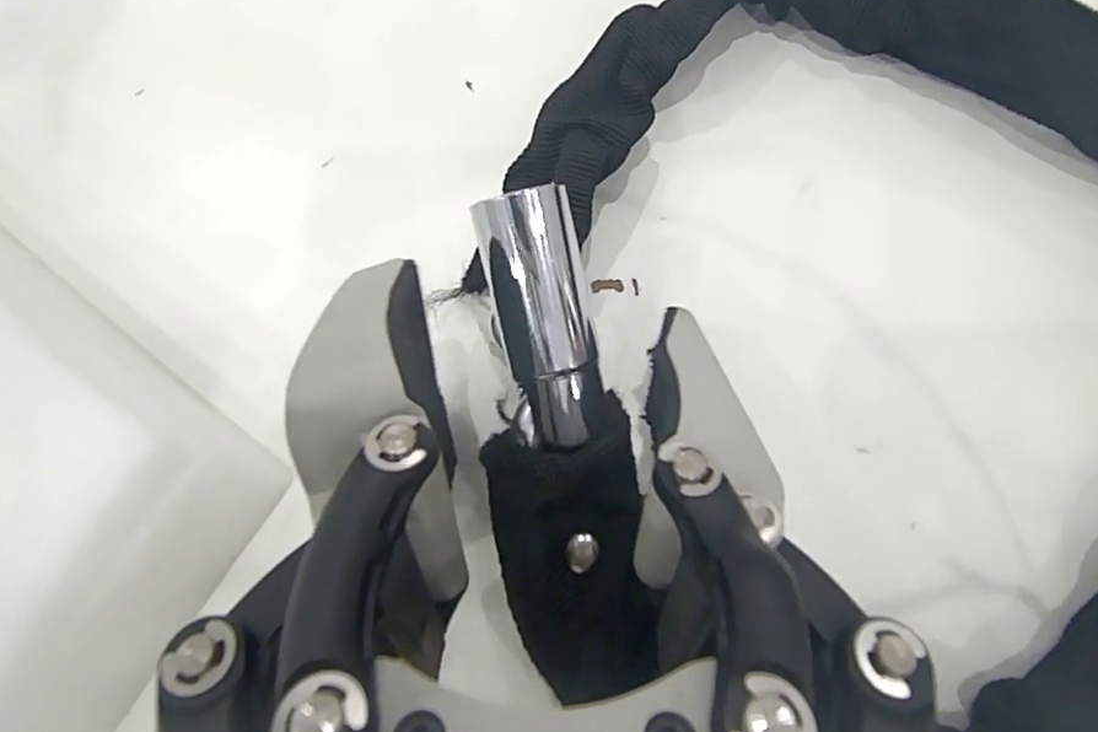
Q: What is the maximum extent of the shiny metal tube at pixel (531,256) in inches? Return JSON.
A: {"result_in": 1.9}
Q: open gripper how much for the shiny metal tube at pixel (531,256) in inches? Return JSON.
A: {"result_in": 0.7}
